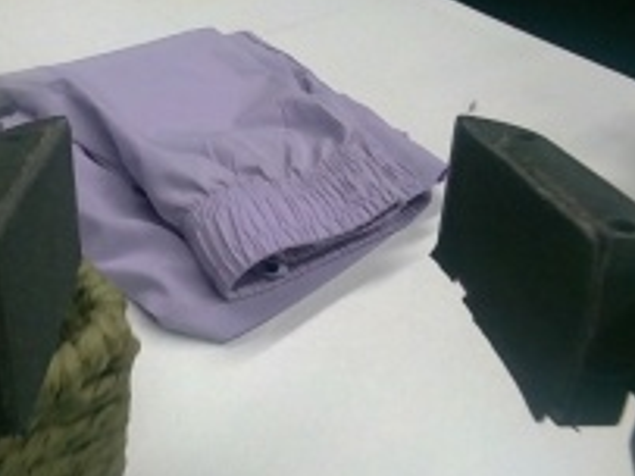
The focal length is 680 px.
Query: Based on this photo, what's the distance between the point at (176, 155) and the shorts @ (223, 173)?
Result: 0.022 m
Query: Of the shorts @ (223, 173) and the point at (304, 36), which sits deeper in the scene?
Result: The point at (304, 36)
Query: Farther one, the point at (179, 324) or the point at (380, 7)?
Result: The point at (380, 7)
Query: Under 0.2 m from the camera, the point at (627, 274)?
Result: Yes
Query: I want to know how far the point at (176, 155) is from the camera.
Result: 0.283 m
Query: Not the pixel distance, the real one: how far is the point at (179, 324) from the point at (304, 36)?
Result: 0.317 m
